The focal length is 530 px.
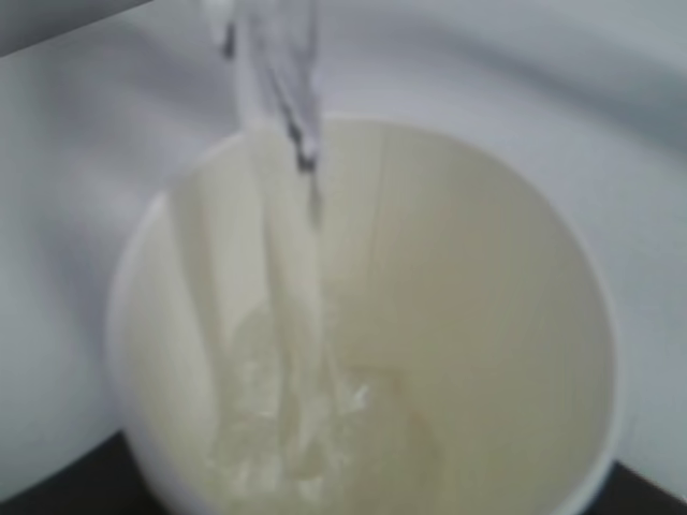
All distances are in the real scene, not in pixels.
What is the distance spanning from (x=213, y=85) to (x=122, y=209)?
111mm

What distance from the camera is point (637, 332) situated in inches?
9.04

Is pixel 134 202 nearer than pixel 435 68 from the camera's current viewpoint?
Yes

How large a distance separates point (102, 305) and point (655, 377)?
0.224 m

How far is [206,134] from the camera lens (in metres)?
0.290

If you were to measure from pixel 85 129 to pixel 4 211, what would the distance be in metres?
0.065

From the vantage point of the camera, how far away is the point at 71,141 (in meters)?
0.275

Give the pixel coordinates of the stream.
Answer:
[291,279]

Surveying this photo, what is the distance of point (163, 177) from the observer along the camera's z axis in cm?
26.4

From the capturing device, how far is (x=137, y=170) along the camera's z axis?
0.266 meters

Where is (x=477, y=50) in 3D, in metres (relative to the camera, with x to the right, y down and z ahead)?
(0.096, -0.136, 0.381)

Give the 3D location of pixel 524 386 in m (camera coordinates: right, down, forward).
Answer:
(0.033, 0.027, 0.097)

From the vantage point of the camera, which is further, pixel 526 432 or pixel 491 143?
pixel 491 143

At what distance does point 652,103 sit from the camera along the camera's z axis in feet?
1.170

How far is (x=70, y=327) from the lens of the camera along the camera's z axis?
0.672 feet

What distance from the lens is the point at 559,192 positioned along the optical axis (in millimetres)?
287
